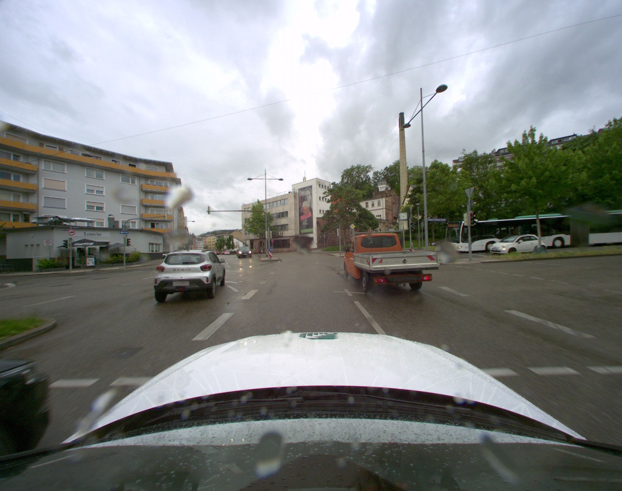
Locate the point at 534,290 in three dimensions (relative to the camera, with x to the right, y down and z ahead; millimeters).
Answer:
(6444, 1348, 6834)

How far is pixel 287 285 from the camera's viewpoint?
8967 millimetres

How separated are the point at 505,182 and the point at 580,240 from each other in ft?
39.6

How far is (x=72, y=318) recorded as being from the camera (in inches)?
205

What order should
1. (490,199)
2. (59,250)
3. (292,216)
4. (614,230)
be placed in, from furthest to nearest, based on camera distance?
(292,216) > (490,199) > (59,250) > (614,230)

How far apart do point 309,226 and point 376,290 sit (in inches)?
2011

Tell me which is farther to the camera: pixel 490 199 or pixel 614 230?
pixel 490 199

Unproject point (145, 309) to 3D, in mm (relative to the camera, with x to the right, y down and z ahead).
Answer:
(-4374, 1663, 6003)

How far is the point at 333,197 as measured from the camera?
4172 cm

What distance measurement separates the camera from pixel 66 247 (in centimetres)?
2276

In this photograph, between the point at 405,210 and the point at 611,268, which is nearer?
the point at 611,268

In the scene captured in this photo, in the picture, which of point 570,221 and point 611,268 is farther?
point 570,221

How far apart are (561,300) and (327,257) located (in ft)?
64.9

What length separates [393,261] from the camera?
6140 mm

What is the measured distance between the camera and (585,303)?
543cm

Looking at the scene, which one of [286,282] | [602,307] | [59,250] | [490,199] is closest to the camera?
[602,307]

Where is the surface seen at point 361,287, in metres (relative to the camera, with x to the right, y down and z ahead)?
(1.60, 1.51, 8.17)

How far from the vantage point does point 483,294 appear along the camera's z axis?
659cm

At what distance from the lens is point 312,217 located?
186ft

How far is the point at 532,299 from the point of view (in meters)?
5.87

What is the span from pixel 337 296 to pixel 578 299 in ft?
19.6

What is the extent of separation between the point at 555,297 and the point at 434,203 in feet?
69.7

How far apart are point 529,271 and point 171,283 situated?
1369 cm
